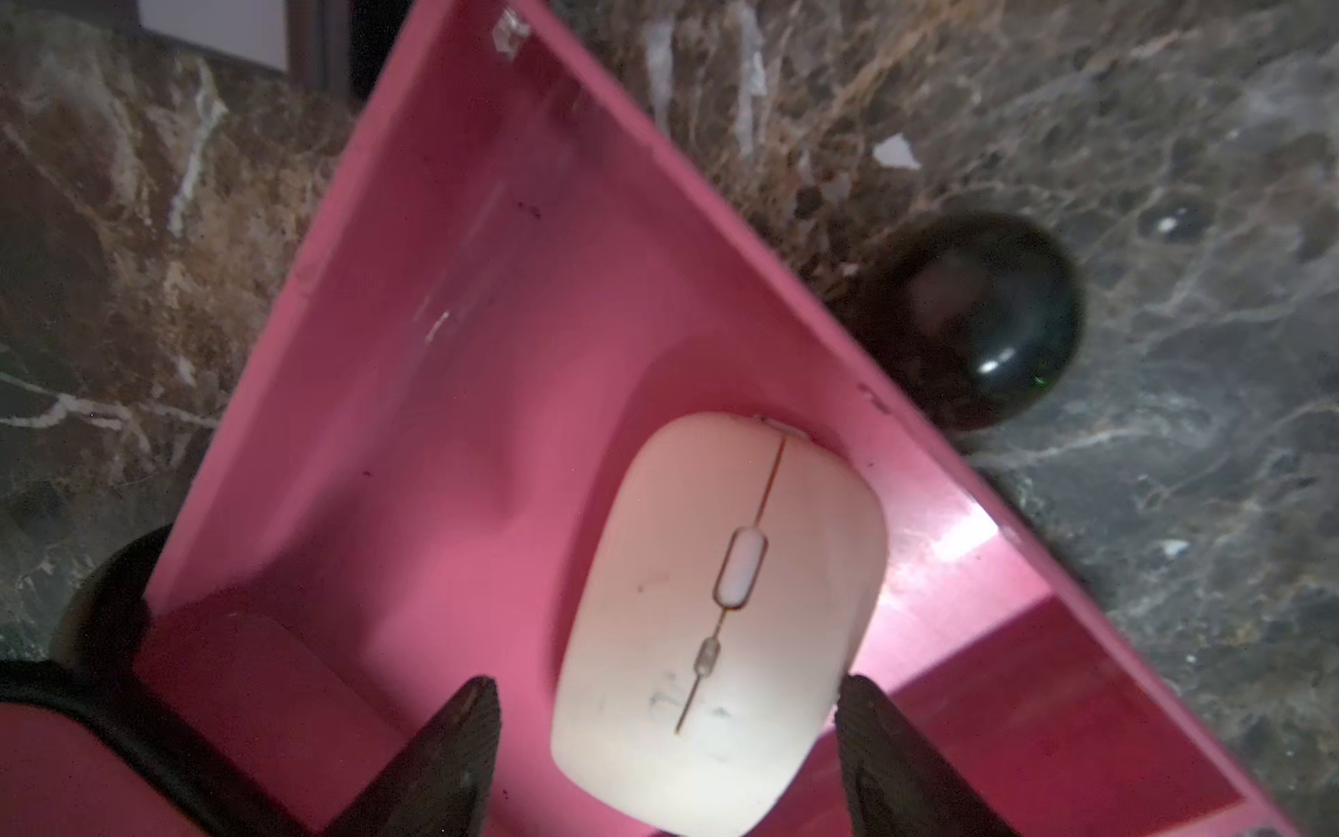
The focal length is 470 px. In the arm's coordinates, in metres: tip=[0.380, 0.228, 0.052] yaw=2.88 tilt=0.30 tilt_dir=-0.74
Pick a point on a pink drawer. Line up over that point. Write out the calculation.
Pink drawer: at (463, 347)
Going straight down, the gripper lands at: (666, 698)
Gap right in the picture ≈ -0.061 m
Gap up in the picture ≈ 0.058 m
Picture right, in the arm's axes = (cos(yaw), sin(yaw)) = (cos(2.88), sin(2.88)) = (-0.966, 0.259)
Picture up, in the arm's axes = (-sin(yaw), cos(yaw)) = (-0.259, -0.966)
Move = gap right · picture right + gap up · picture up = -0.061 · (-0.966, 0.259) + 0.058 · (-0.259, -0.966) = (0.044, -0.072) m
Goal = tip + move = (0.380, 0.228) + (0.044, -0.072) = (0.424, 0.156) m
Length of the move = √(0.044² + (-0.072)²) = 0.084 m
Lined up before the move (within 0.02 m)? 0.084 ≥ 0.02, so no
